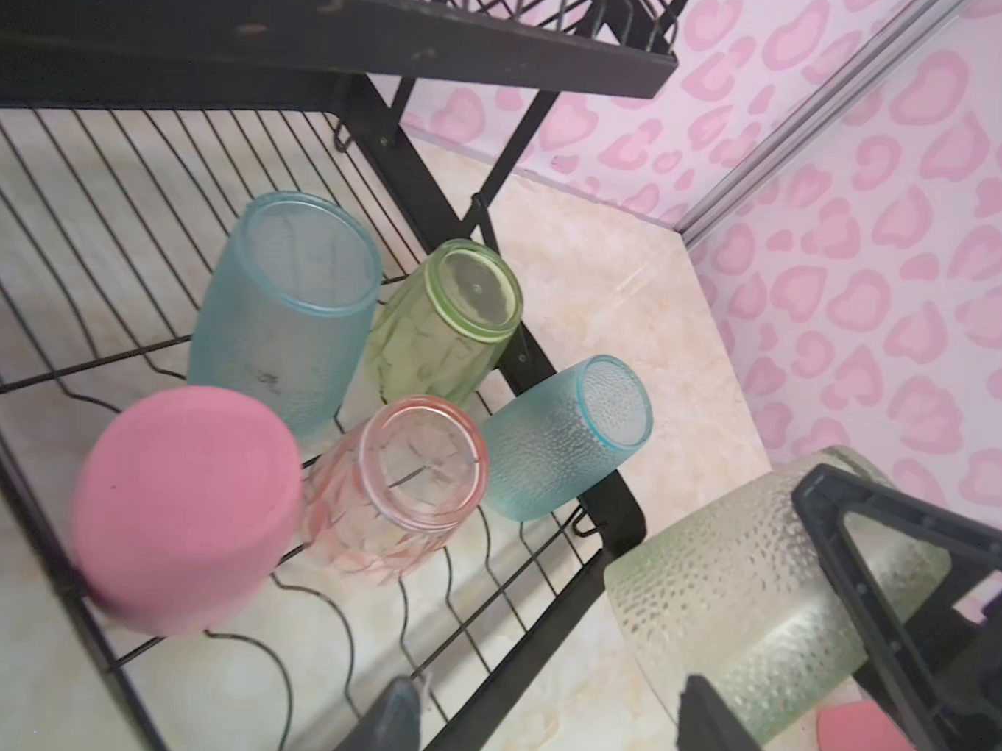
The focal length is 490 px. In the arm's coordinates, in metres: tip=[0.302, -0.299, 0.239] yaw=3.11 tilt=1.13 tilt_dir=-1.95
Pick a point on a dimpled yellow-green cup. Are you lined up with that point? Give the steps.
Dimpled yellow-green cup: pixel (735, 594)
Where the gripper would land if it went straight down: (298, 726)
Gap right in the picture: about 0.082 m
Gap up in the picture: about 0.032 m
Picture right, in the arm's axes = (cos(yaw), sin(yaw)) = (cos(3.11), sin(3.11)) = (-1.000, 0.032)
Picture up, in the arm's axes = (-sin(yaw), cos(yaw)) = (-0.032, -1.000)
Move = gap right * picture right + gap up * picture up = 0.082 * (-1.000, 0.032) + 0.032 * (-0.032, -1.000) = (-0.083, -0.029) m
Goal = tip + move = (0.302, -0.299) + (-0.083, -0.029) = (0.219, -0.328) m
Distance to move = sqrt((-0.083)^2 + (-0.029)^2) = 0.088 m
Lined up (within 0.02 m)? 0.088 >= 0.02, so no
